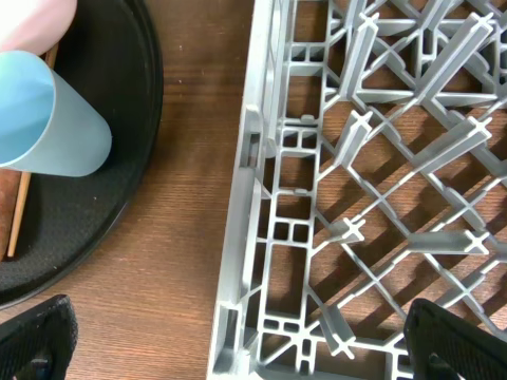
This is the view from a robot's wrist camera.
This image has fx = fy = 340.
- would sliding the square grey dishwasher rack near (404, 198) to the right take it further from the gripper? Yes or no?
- Yes.
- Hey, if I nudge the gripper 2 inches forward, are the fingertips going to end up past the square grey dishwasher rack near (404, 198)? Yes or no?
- No.
